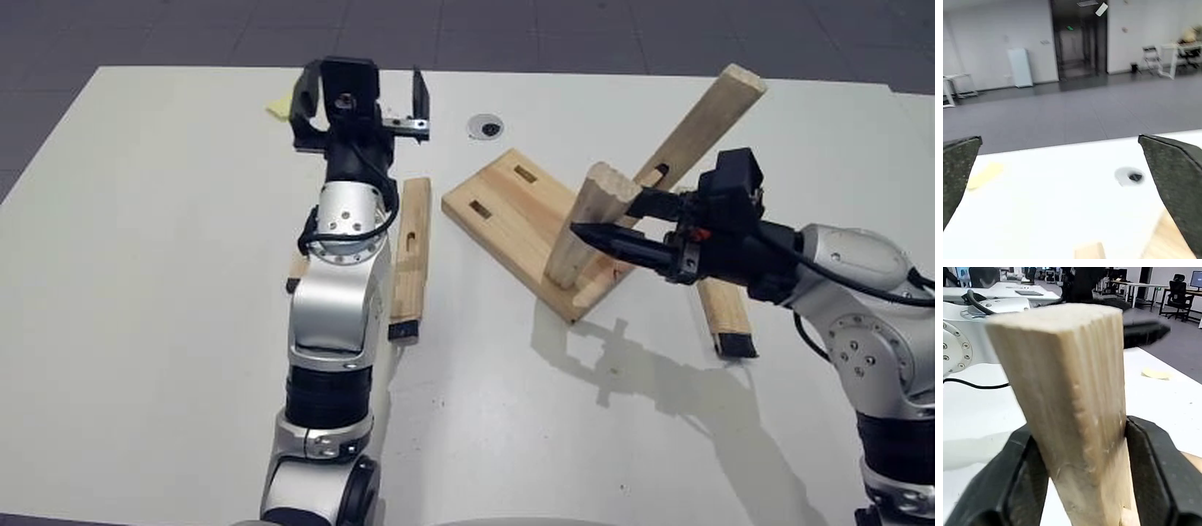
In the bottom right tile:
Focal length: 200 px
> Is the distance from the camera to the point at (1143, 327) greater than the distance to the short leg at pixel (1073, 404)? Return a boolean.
True
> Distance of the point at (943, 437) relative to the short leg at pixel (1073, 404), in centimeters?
~33.2cm
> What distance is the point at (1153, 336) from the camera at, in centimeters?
~16.9cm
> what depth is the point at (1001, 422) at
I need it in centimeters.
~35.1cm
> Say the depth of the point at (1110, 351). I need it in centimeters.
~6.6cm
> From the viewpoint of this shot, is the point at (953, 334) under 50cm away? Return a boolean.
True
